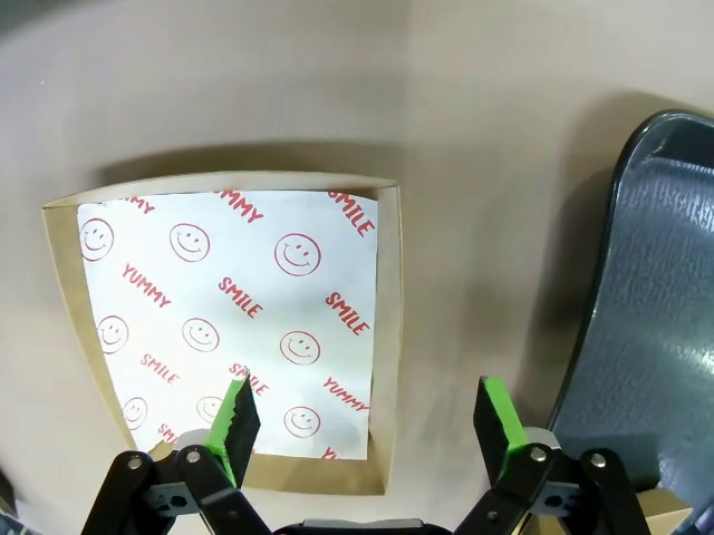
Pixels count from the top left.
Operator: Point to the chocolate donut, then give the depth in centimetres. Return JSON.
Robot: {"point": null, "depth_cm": null}
Operator: How far away from the viewer does point (39, 115) sit? In centimetres, please. Return JSON.
Robot: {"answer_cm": 12.4}
Operator: For this image, is point (66, 395) less than 8 cm away from the camera? Return JSON.
Robot: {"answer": false}
Operator: What's the depth of the empty box at (235, 323) in this frame? In centimetres, please. Return JSON.
Robot: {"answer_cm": 15.9}
